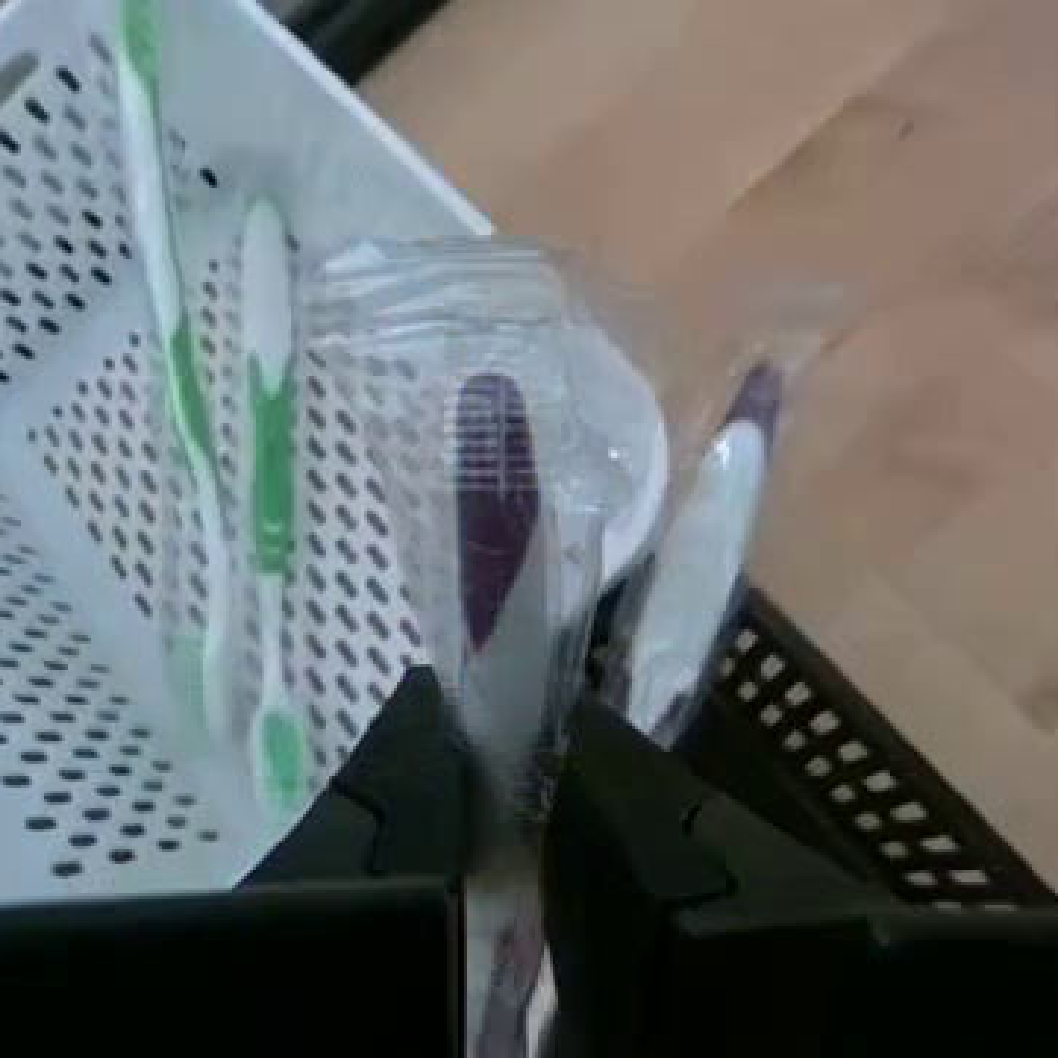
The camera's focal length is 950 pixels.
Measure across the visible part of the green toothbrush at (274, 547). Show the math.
True size ≈ 17.5 cm
Edges: (270, 204), (278, 815)
Size in the image = √((278 - 270)² + (815 - 204)²) = 611 px
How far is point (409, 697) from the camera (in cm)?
9.6
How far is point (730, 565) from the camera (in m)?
0.166
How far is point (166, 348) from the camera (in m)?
0.223
